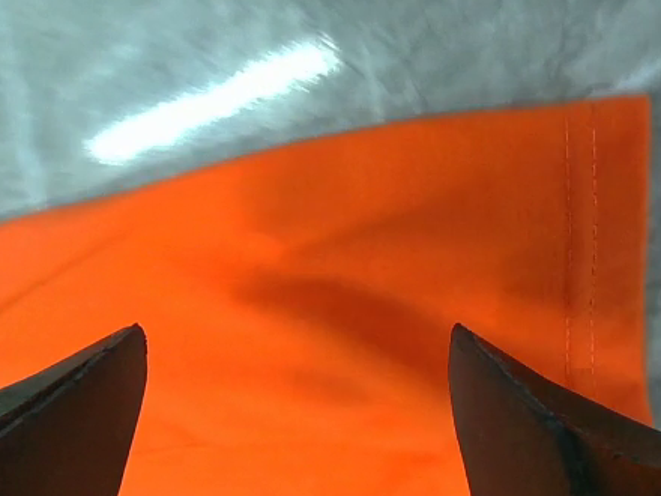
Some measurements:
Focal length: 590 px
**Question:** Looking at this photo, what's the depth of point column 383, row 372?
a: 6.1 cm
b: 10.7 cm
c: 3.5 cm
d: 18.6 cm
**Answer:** d

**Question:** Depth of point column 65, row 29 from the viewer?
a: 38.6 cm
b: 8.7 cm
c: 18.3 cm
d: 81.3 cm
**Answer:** c

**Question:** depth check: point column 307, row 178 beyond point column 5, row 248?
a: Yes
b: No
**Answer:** b

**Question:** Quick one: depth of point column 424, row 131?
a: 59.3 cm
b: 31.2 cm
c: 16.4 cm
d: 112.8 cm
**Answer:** c

